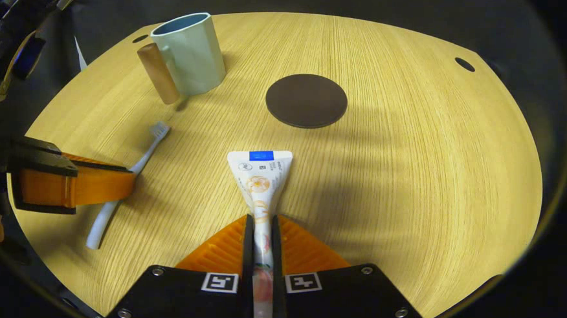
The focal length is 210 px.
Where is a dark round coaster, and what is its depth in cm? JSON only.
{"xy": [305, 97], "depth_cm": 23.9}
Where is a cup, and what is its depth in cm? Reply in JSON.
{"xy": [184, 37], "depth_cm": 20.1}
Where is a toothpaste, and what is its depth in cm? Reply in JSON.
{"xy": [259, 167], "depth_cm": 16.2}
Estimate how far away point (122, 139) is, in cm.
23.3
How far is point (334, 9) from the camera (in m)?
0.396
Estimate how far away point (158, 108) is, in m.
0.262
